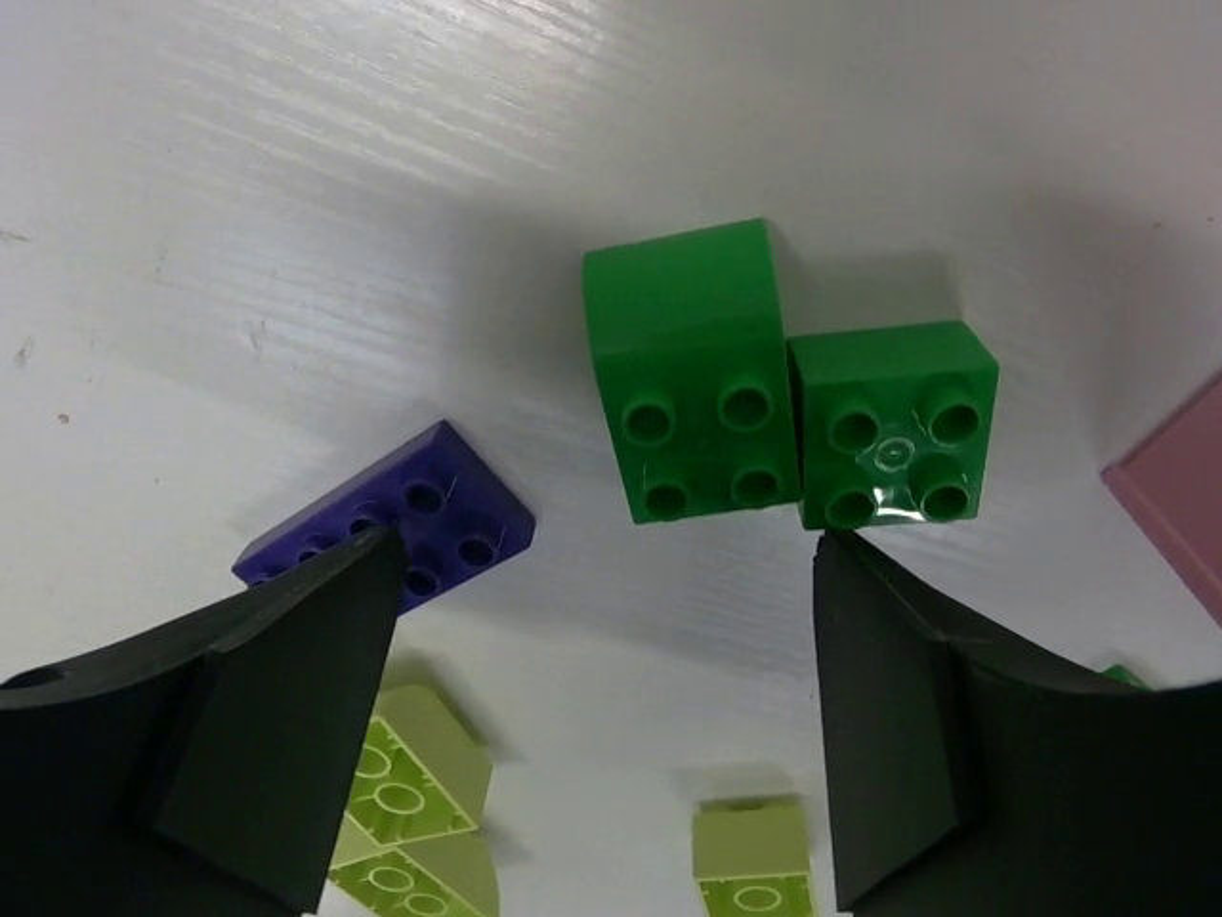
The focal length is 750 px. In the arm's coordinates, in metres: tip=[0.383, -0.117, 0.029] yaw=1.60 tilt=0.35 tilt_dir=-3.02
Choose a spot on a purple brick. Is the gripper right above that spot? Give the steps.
Purple brick: at (445, 520)
Spot straight below the gripper: (585, 506)
Error right in the image: about -0.028 m
Error up in the image: about 0.002 m
Image right, in the arm's axes = (cos(yaw), sin(yaw)) = (cos(1.60), sin(1.60)) = (-0.029, 1.000)
Image up, in the arm's axes = (-sin(yaw), cos(yaw)) = (-1.000, -0.029)
Move = error right * image right + error up * image up = -0.028 * (-0.029, 1.000) + 0.002 * (-1.000, -0.029) = (-0.001, -0.028) m
Target = tip + move = (0.383, -0.117) + (-0.001, -0.028) = (0.382, -0.145) m
Distance to move = sqrt((-0.001)^2 + (-0.028)^2) = 0.028 m
Lined up (within 0.02 m)? 0.028 >= 0.02, so no
